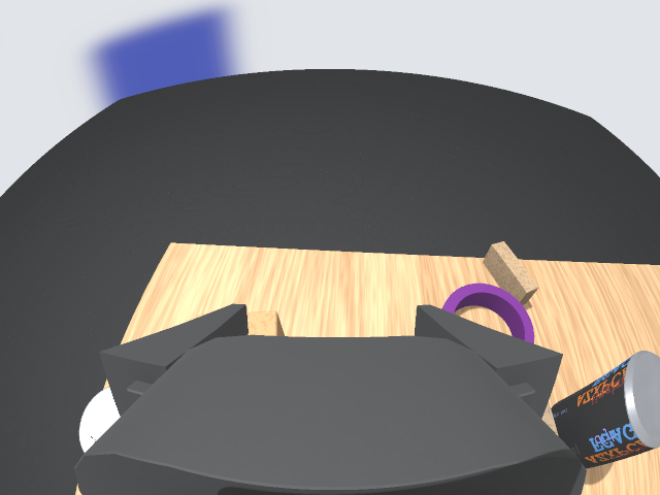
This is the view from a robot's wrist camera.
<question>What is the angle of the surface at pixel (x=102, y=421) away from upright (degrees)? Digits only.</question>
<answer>83</answer>
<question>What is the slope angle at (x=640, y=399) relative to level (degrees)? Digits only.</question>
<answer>0</answer>
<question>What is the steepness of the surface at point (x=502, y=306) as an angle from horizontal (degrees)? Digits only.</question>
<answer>90</answer>
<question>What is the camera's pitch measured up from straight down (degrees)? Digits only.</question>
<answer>44</answer>
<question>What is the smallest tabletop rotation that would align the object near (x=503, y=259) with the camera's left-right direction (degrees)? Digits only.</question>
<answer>76</answer>
